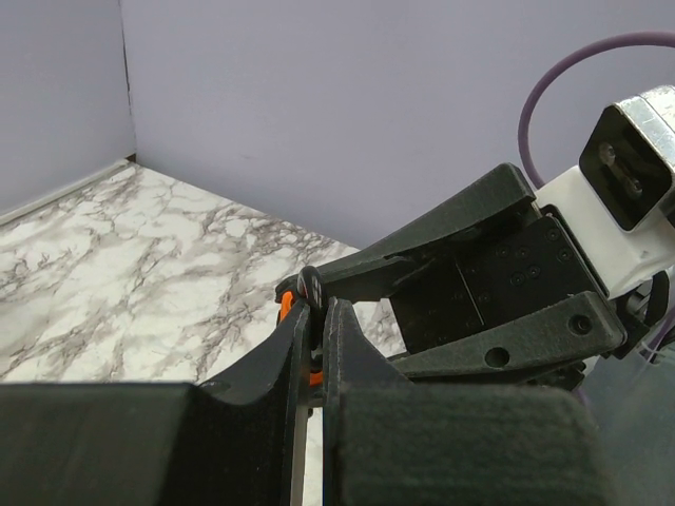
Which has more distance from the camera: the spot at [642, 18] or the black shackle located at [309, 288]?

The spot at [642, 18]

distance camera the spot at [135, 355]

About 49.1cm

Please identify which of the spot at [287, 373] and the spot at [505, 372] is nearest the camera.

The spot at [287, 373]

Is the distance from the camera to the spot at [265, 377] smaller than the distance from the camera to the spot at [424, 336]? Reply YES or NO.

YES

